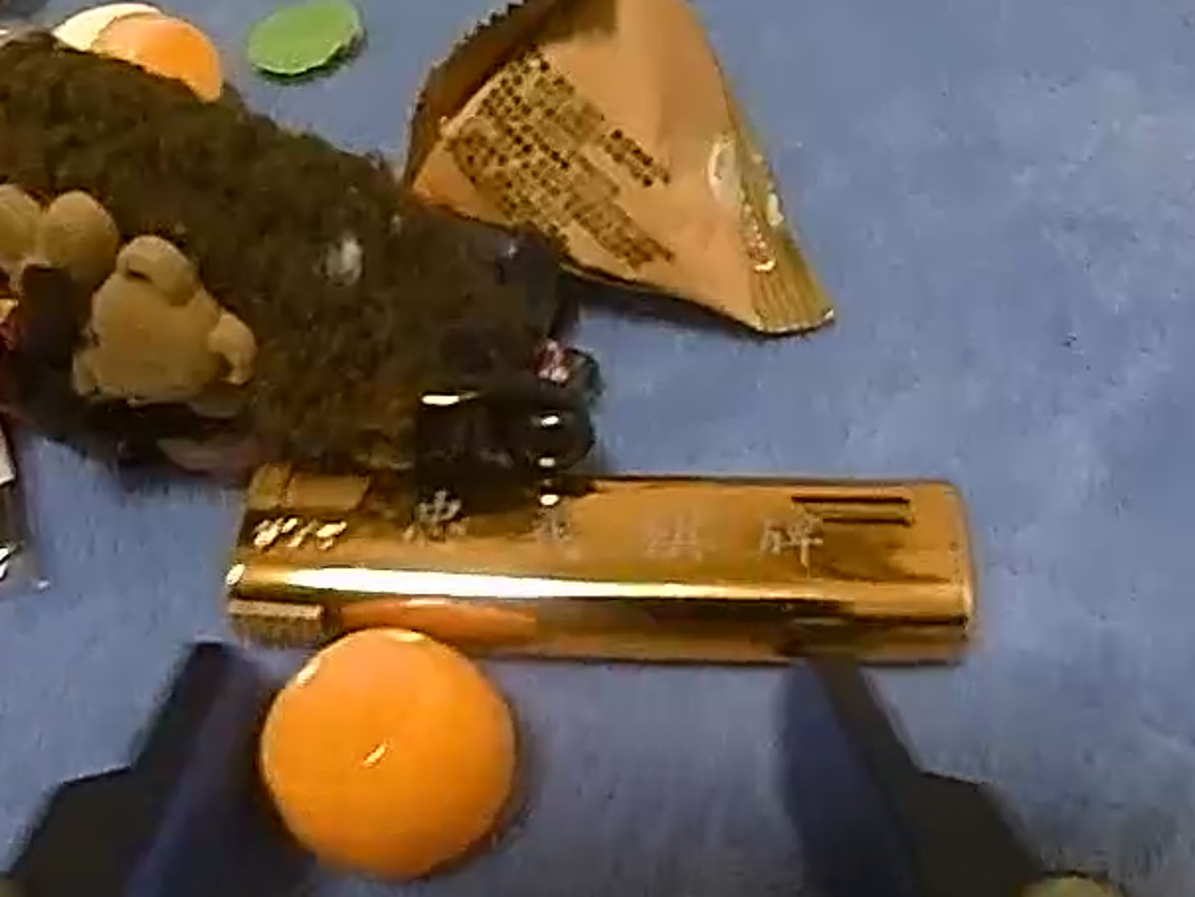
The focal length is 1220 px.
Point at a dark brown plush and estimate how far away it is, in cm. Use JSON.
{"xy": [434, 305], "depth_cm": 12.3}
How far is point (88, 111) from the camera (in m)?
0.135
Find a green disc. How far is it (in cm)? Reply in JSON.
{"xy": [301, 36], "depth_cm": 20.5}
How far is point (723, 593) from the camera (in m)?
0.120
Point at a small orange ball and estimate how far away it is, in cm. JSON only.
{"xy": [390, 743], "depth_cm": 10.6}
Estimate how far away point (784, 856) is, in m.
0.111
